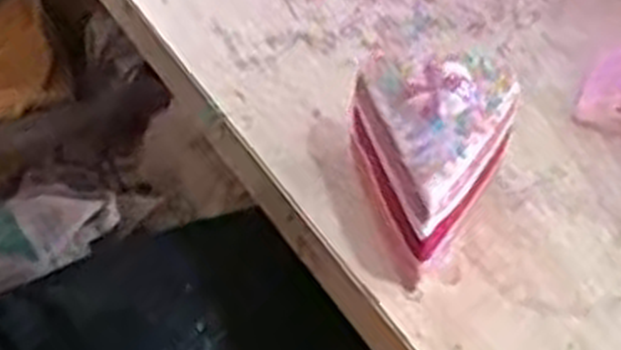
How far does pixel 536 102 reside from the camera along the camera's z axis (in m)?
0.481

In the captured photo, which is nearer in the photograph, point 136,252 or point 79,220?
point 136,252

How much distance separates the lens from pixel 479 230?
41.1 cm

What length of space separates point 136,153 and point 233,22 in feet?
3.109

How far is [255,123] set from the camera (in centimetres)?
45.6

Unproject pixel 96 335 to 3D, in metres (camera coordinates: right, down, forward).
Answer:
(-0.095, 0.071, 0.480)

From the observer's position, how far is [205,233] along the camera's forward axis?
500 millimetres

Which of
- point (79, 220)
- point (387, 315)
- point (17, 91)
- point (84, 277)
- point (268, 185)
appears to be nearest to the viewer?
point (387, 315)

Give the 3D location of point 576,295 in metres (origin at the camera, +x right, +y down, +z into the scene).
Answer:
(0.101, 0.046, 0.389)

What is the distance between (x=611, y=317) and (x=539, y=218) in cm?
5.8

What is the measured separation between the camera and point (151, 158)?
143.7 cm

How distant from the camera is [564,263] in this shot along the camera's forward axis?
403 mm

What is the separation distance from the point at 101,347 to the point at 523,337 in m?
0.200

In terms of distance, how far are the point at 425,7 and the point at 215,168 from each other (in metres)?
0.870

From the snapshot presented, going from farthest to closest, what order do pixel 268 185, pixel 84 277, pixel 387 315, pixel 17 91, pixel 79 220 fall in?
pixel 17 91
pixel 79 220
pixel 84 277
pixel 268 185
pixel 387 315

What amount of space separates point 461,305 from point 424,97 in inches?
3.08

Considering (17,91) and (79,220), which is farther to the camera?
(17,91)

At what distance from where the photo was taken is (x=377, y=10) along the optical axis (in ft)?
1.764

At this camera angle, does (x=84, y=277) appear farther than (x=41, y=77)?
No

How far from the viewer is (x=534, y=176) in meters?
0.442

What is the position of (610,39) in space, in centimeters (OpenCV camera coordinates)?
(15.3, -6.9, 51.6)

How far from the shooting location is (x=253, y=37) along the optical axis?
0.509 m

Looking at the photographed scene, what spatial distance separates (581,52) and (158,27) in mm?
210
